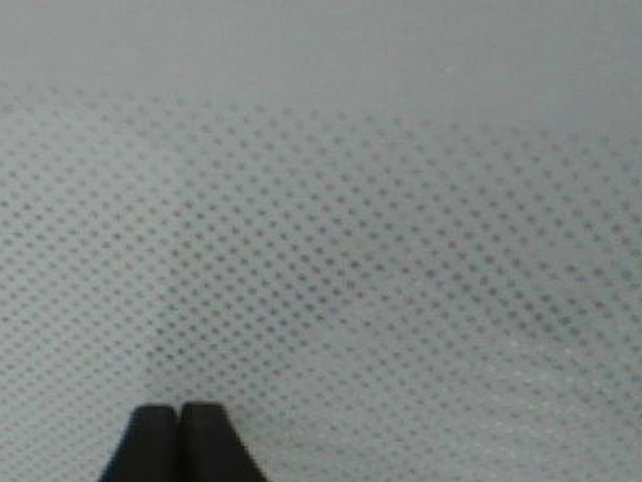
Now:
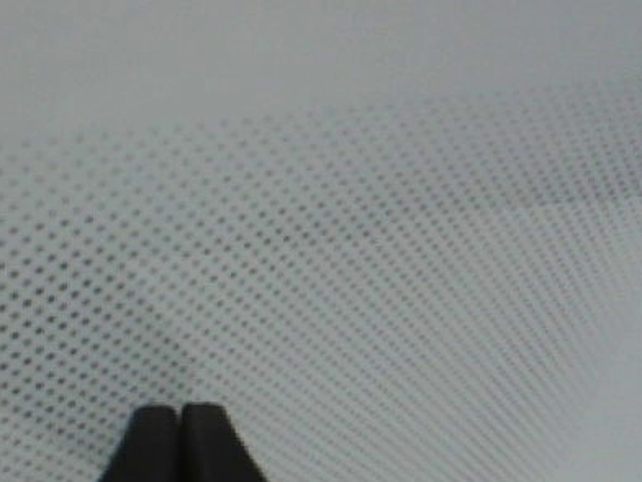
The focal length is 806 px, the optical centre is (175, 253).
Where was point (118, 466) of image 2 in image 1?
on the gripper
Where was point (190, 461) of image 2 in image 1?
on the gripper
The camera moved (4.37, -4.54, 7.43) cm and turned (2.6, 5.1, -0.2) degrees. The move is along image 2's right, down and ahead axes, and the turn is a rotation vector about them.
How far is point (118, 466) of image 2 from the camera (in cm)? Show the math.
Match in image 1: it moves with the camera, so can't triangulate
Depth ≈ 9.7 cm
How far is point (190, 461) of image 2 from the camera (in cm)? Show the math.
Match in image 1: it moves with the camera, so can't triangulate
Depth ≈ 9.9 cm
